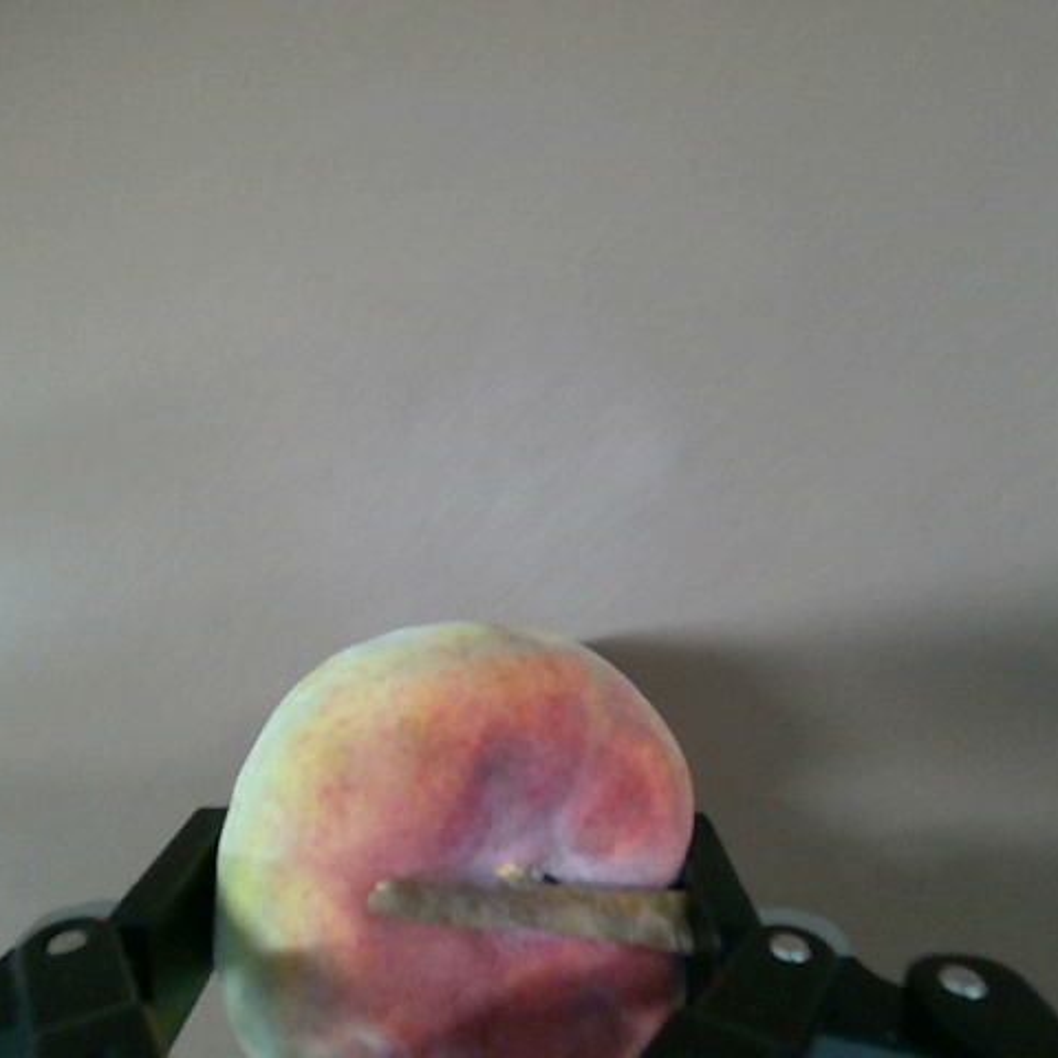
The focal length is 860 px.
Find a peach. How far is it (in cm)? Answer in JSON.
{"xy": [444, 750], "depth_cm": 12.0}
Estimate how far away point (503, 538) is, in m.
0.211
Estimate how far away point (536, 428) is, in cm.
21.0
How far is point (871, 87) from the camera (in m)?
0.189
